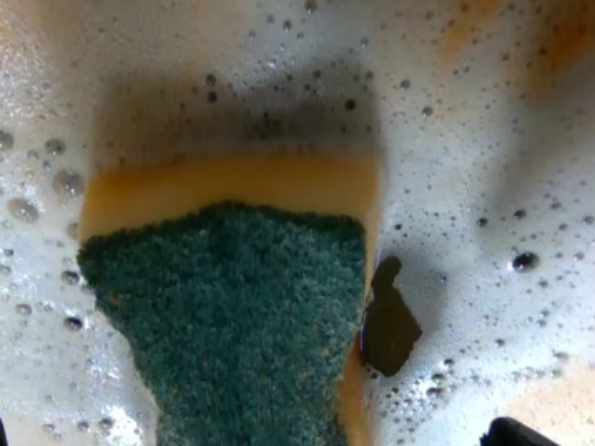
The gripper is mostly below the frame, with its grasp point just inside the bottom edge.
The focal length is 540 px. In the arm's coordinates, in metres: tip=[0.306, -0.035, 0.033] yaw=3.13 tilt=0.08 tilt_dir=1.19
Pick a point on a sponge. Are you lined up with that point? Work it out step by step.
Sponge: at (226, 238)
Going straight down, the gripper lands at: (239, 401)
Gap right in the picture ≈ -0.002 m
Gap up in the picture ≈ 0.035 m
Picture right, in the arm's axes = (cos(yaw), sin(yaw)) = (cos(3.13), sin(3.13)) = (-1.000, 0.012)
Picture up, in the arm's axes = (-sin(yaw), cos(yaw)) = (-0.012, -1.000)
Move = gap right × picture right + gap up × picture up = -0.002 × (-1.000, 0.012) + 0.035 × (-0.012, -1.000) = (0.002, -0.035) m
Goal = tip + move = (0.306, -0.035) + (0.002, -0.035) = (0.308, -0.070) m
Distance to move = √(0.002² + (-0.035)²) = 0.035 m
Lined up (within 0.02 m)? 0.035 ≥ 0.02, so no
